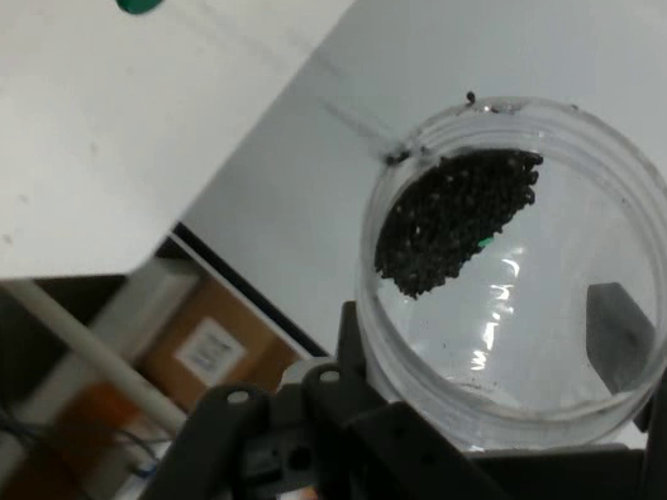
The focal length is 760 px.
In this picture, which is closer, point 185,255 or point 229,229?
point 229,229

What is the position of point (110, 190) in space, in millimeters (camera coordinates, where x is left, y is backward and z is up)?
(211, -738, 57)

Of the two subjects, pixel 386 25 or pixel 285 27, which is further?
pixel 386 25

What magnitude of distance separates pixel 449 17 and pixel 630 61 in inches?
10.18

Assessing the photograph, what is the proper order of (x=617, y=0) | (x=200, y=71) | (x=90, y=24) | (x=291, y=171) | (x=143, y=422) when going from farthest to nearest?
(x=143, y=422)
(x=291, y=171)
(x=617, y=0)
(x=200, y=71)
(x=90, y=24)

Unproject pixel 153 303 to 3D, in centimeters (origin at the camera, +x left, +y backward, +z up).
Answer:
(31.1, -134.2, -9.2)

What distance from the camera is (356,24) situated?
3.684 ft

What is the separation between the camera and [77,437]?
4.415 feet

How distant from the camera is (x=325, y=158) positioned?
3.765ft

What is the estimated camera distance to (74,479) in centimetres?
134.0

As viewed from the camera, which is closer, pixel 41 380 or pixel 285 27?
pixel 285 27

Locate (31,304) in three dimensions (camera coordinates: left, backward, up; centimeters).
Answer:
(49.8, -129.3, -9.0)

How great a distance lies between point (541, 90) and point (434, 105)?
0.15m

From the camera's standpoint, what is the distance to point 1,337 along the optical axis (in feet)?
4.61

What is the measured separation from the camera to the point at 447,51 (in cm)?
109.7

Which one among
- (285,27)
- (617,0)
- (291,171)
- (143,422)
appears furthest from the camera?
(143,422)

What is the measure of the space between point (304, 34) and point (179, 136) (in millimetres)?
184

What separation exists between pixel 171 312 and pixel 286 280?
35.2cm

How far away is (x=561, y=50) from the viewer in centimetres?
106.8

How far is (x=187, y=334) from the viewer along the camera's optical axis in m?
1.48

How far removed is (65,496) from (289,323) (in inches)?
23.71

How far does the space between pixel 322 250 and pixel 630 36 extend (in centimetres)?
53.4

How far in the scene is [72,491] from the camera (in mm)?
1339
